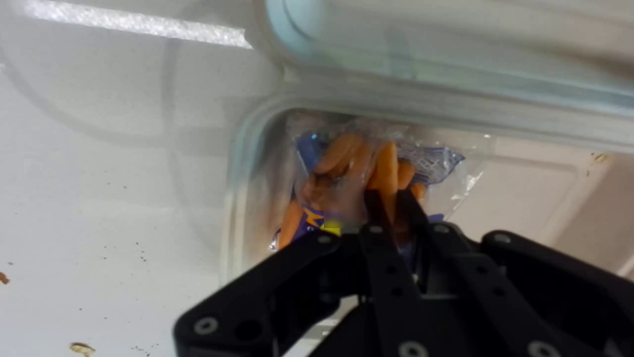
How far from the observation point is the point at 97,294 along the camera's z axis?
25.4 centimetres

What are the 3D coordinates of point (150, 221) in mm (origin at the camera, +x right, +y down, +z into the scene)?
(-102, 25, 219)

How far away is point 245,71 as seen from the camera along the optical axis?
0.171 meters

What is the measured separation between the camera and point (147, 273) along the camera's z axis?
0.245 meters

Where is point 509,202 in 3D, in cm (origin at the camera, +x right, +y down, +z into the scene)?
(11.9, 1.4, 22.8)

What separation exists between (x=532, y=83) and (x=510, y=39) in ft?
0.092

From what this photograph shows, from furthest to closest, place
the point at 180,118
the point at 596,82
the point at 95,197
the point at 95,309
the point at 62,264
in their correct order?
1. the point at 95,309
2. the point at 62,264
3. the point at 95,197
4. the point at 180,118
5. the point at 596,82

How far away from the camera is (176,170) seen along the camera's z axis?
20.0cm

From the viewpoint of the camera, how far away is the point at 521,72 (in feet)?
0.482

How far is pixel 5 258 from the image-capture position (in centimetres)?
22.9

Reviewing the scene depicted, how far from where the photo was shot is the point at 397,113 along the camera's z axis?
14.5cm

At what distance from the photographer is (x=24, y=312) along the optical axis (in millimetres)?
259

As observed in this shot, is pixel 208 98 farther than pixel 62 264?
No

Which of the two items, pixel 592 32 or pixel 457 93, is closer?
pixel 457 93

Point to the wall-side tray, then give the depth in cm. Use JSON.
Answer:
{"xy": [525, 188], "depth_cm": 22.3}

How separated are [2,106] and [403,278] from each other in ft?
0.654

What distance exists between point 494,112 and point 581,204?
135 mm

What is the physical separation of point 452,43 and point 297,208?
104 mm
